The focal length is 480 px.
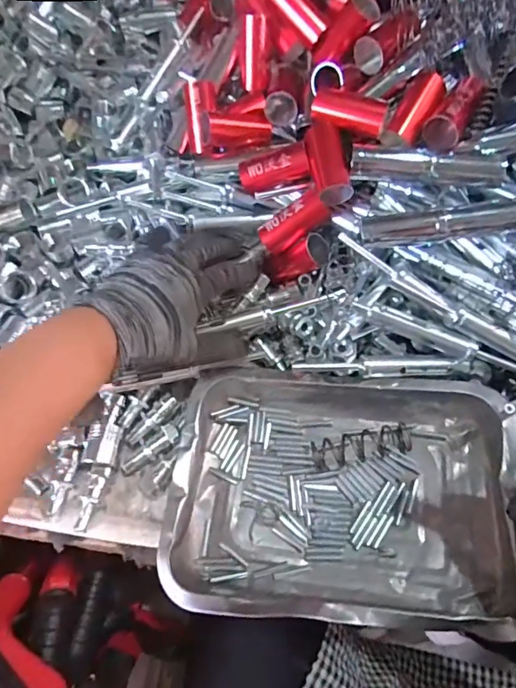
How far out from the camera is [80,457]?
396 millimetres

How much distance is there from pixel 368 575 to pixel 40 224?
44.9 centimetres

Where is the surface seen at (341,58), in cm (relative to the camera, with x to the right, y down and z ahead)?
(7.7, -26.2, 43.4)

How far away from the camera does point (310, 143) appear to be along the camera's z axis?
0.403 metres

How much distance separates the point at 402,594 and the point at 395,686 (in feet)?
0.880

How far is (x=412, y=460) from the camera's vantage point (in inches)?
14.89

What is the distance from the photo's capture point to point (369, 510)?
1.202ft

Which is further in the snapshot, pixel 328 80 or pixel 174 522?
pixel 328 80

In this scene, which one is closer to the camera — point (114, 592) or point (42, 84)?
point (114, 592)

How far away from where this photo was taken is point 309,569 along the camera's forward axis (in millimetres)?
356

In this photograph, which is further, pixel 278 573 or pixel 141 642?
pixel 141 642

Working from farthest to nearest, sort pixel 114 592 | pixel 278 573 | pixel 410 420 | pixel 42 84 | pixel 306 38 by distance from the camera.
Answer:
pixel 42 84
pixel 114 592
pixel 306 38
pixel 410 420
pixel 278 573

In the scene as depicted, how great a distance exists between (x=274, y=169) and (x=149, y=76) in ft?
0.721

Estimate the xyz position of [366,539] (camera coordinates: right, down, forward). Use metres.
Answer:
(0.082, 0.148, 0.357)

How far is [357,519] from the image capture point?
1.198ft

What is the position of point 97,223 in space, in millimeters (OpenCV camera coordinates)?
(-164, -123, 491)

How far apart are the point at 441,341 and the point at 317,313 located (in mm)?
105

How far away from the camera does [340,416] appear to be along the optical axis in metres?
0.409

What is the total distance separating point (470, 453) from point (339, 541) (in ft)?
0.407

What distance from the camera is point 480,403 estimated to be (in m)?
0.364

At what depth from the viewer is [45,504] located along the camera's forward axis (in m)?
0.388

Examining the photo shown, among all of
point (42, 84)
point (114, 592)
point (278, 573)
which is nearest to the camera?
point (278, 573)

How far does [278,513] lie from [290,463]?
0.040 metres
